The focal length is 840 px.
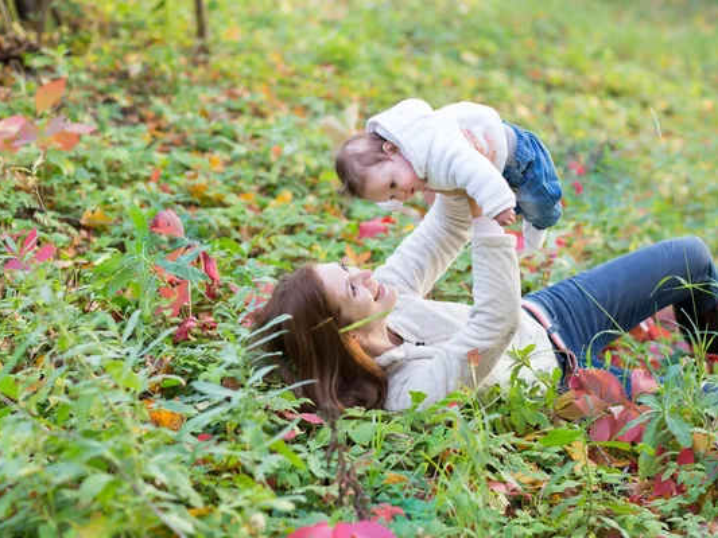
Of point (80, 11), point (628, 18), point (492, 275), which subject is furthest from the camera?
point (628, 18)

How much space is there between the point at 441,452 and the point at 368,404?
0.28m

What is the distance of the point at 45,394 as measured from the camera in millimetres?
1637

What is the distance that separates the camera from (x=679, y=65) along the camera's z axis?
7.92 m

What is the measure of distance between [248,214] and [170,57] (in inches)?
68.0

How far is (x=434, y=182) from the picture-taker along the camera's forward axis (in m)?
1.99

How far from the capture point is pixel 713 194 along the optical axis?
4880 millimetres

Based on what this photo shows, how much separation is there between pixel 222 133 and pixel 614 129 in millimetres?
3035

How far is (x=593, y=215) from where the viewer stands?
358 cm

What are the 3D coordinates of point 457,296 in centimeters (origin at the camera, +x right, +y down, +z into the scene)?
(34, 9, 286)

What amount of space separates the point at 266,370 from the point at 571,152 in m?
3.30

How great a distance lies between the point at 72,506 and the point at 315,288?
0.83 metres

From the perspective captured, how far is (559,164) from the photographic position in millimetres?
4438

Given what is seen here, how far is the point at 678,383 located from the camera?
206 cm

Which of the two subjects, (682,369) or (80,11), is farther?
(80,11)

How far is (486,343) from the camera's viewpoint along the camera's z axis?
2004 mm

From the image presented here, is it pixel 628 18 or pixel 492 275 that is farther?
pixel 628 18

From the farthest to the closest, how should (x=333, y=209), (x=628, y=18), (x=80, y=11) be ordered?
(x=628, y=18) → (x=80, y=11) → (x=333, y=209)

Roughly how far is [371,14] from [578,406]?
5570mm

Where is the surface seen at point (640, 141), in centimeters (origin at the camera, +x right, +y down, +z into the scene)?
(188, -85, 558)

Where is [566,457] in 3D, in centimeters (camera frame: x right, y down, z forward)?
(52, 47, 209)

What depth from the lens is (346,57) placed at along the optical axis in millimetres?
5598

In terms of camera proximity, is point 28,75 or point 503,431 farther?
point 28,75
